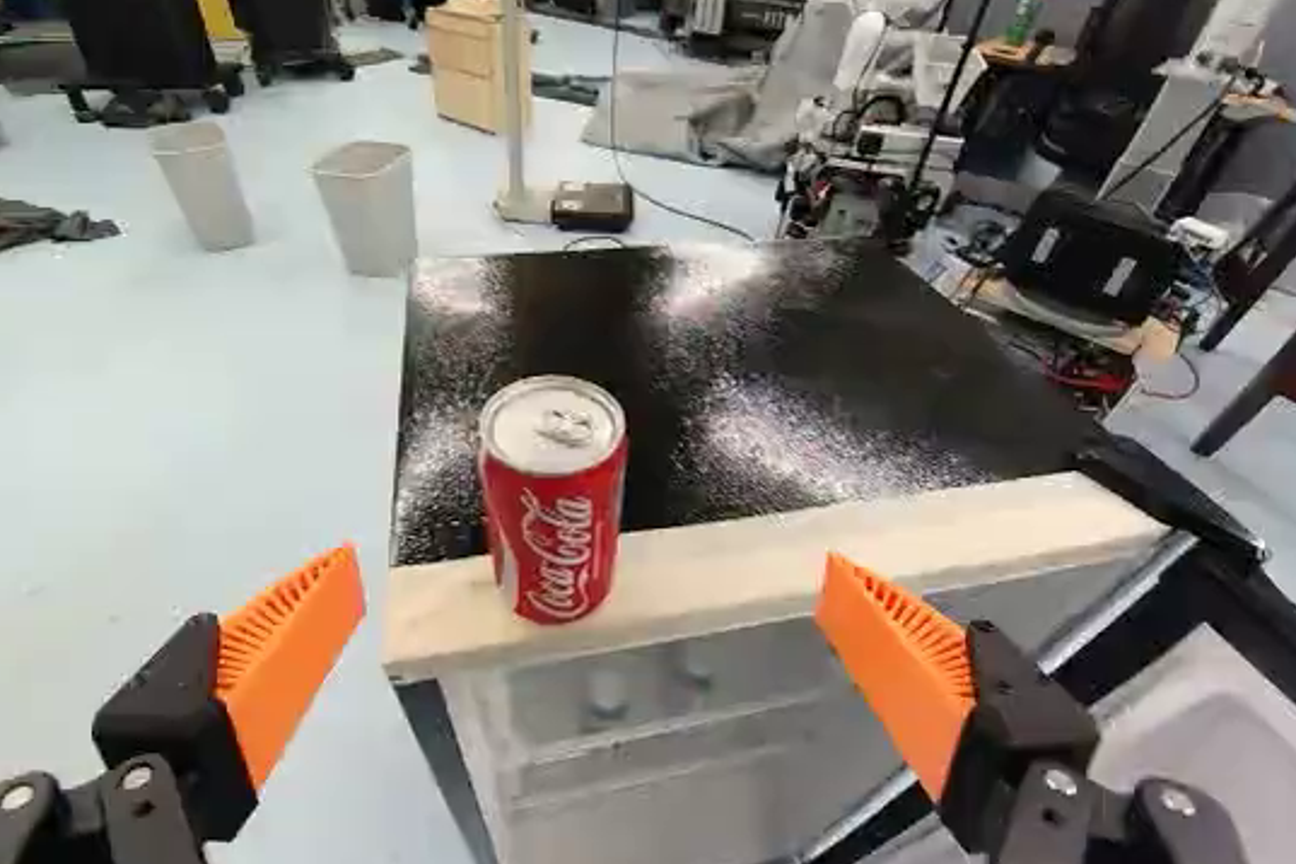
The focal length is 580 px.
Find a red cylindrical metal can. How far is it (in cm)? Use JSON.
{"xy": [556, 503], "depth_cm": 23.0}
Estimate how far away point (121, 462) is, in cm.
137.6
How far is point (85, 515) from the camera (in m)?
1.255
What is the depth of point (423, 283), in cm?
50.7
